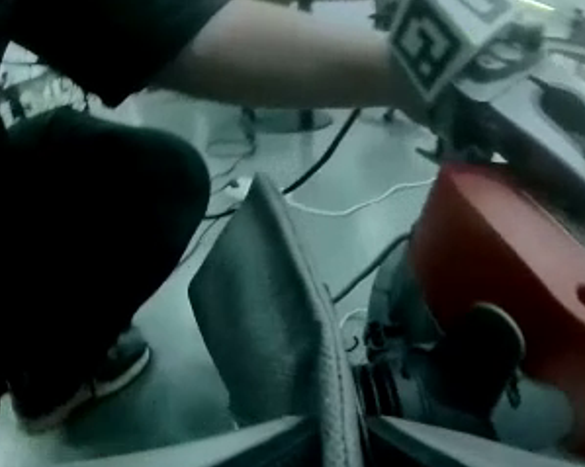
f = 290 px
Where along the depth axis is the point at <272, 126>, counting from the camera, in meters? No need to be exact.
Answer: ~1.70 meters
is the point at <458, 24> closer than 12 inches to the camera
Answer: Yep
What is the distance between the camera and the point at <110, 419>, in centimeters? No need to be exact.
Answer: ~47 centimeters
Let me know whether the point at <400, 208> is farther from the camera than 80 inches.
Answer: Nope
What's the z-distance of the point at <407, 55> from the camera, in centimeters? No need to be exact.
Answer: ~19 centimeters
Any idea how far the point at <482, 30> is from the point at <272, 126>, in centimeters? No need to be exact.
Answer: ~166 centimeters
